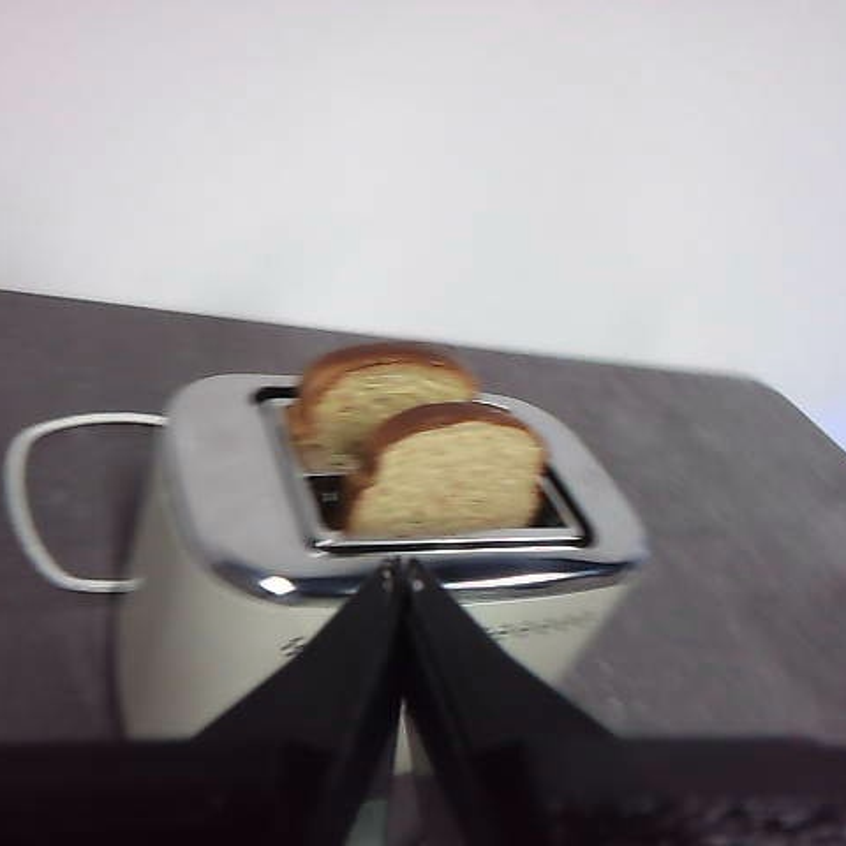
- Counting everything to the gripper's right as seen by the camera, is the toaster one of the things counted?
- No
- To centre the toaster in the next shot, should the wrist yaw right or left?
- Left
